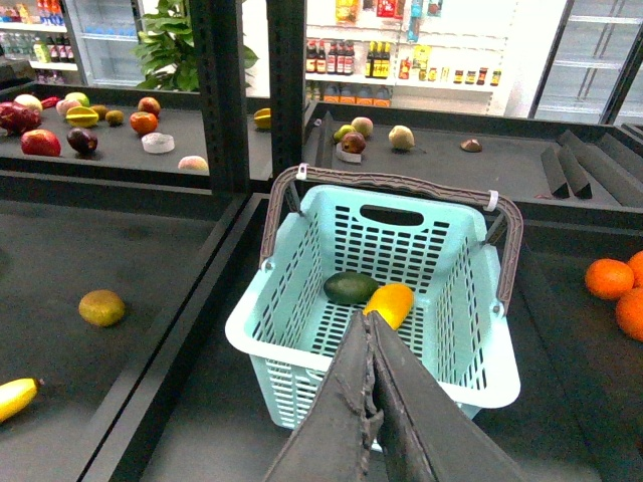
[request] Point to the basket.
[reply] <472, 373>
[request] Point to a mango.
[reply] <389, 302>
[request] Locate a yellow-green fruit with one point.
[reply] <103, 308>
